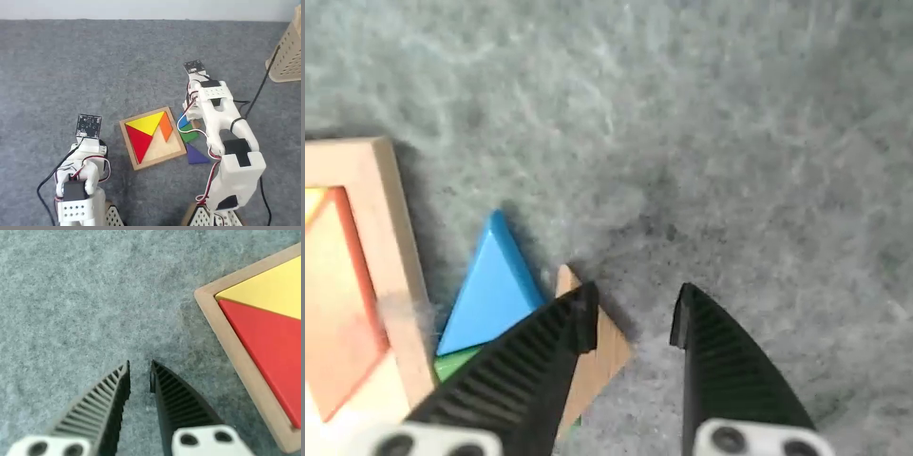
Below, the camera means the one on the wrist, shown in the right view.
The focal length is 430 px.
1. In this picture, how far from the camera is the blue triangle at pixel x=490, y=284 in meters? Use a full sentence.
The blue triangle at pixel x=490, y=284 appears at a camera distance of 0.116 m.
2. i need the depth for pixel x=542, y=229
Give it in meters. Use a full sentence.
The camera is separated from pixel x=542, y=229 by 0.117 m.
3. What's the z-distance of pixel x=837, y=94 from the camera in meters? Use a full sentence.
The camera's distance to pixel x=837, y=94 comes out to 0.103 m.
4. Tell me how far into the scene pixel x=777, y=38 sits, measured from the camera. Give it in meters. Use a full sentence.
Pixel x=777, y=38 sits 0.099 m from the camera.
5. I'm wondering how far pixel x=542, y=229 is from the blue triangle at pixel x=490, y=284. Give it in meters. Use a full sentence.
A string stretched from the blue triangle at pixel x=490, y=284 to pixel x=542, y=229 would measure 0.020 m.
